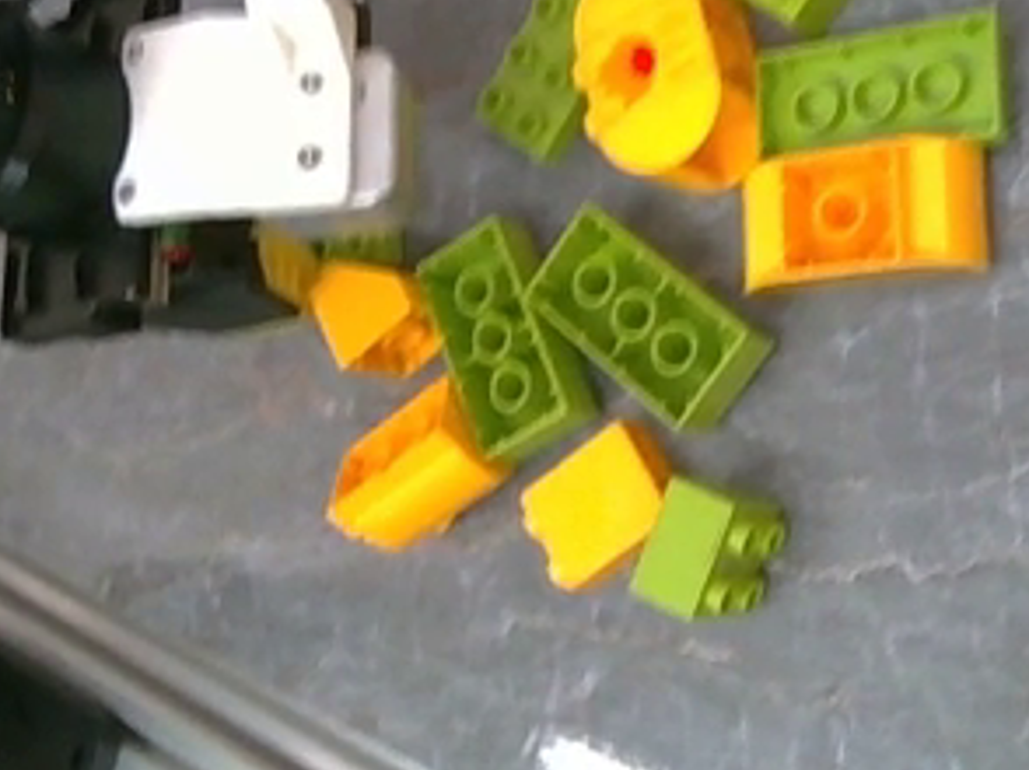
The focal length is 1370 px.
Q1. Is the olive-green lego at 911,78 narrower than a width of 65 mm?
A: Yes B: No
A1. A

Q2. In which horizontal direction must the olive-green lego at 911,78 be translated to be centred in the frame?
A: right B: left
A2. B

